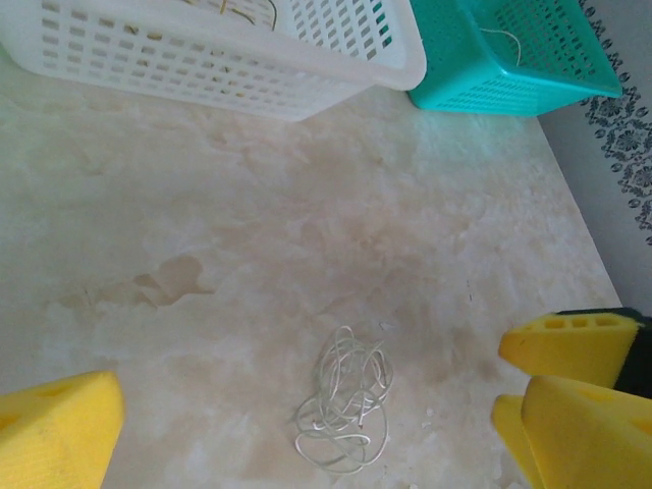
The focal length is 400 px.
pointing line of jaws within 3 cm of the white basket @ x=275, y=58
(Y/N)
N

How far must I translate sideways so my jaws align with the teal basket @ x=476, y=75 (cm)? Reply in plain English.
Something like 14 cm to the right.

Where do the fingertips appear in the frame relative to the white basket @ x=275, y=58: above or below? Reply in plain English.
In the frame, the fingertips are below the white basket @ x=275, y=58.

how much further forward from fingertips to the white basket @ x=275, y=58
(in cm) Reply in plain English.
Approximately 15 cm.

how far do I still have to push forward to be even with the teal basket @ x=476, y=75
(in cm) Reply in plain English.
About 32 cm, forward only.

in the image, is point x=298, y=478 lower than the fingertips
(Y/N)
Y.

